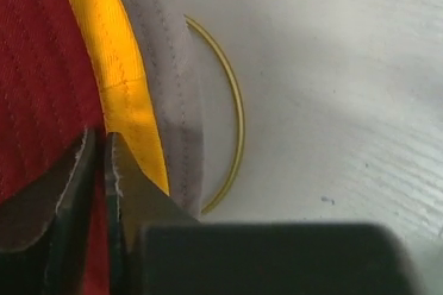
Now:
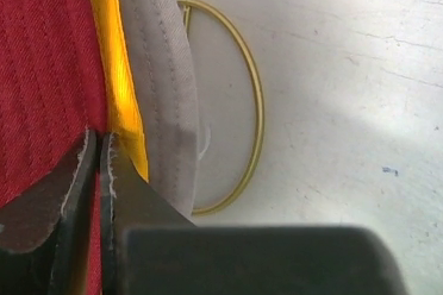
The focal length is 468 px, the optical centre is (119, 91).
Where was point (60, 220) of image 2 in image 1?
on the gripper
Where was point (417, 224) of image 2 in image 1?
hidden
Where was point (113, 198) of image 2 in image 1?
on the gripper
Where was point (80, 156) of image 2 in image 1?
on the gripper
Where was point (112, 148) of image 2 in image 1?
on the gripper
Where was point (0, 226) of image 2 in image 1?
on the gripper
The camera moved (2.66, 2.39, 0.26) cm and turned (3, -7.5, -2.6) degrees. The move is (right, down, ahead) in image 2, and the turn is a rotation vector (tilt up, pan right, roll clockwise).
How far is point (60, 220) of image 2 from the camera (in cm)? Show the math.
Match in image 1: it moves with the camera, so can't triangulate
Depth by eye ≈ 7.9 cm
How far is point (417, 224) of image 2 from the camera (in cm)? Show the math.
Match in image 1: hidden, so can't triangulate
Depth by eye ≈ 19.4 cm
